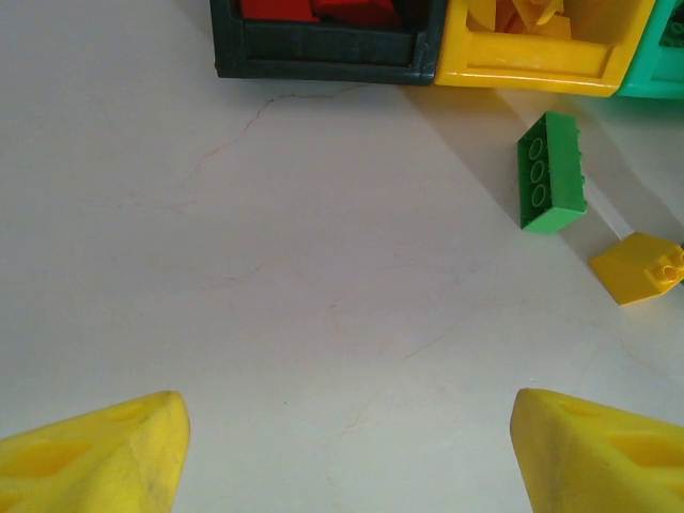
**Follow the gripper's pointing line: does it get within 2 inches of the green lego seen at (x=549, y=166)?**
no

